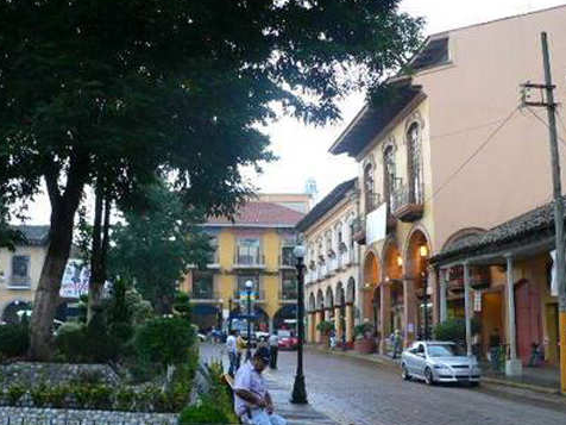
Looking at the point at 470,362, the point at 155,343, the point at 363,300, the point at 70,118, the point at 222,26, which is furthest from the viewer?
the point at 363,300

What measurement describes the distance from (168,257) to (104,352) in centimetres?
2791

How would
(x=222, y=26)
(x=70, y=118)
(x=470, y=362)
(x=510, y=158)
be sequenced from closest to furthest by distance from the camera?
(x=70, y=118) → (x=222, y=26) → (x=470, y=362) → (x=510, y=158)

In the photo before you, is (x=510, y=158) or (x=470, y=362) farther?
(x=510, y=158)

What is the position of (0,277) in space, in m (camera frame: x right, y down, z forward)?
(-22.43, 5.19, 63.49)

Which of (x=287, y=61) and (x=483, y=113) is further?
(x=483, y=113)

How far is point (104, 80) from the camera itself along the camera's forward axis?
440 inches

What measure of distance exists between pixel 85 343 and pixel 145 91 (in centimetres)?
657

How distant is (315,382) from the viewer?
25.2m

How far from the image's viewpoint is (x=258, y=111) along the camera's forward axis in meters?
12.5

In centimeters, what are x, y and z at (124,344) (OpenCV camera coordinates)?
(-349, 290, 1762)

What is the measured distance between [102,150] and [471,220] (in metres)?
27.0

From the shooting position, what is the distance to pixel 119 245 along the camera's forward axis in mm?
42017

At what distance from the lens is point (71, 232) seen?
562 inches

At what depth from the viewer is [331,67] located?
13.1 m

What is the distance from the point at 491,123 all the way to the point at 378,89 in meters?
23.5

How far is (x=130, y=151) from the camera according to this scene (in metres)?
11.3

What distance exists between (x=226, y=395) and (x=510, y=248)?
1661 centimetres

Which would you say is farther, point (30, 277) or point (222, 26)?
point (30, 277)

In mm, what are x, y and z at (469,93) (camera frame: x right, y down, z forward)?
(8312, -5313, 35857)

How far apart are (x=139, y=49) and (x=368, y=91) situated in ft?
13.0

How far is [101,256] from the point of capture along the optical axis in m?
20.1

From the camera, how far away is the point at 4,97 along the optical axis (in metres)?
11.3
